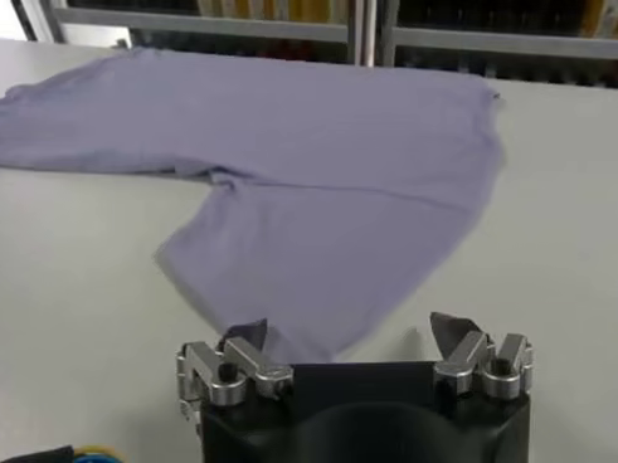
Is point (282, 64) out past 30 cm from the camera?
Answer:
Yes.
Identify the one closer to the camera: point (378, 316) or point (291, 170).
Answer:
Point (378, 316).
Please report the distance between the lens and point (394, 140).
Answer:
42 cm.
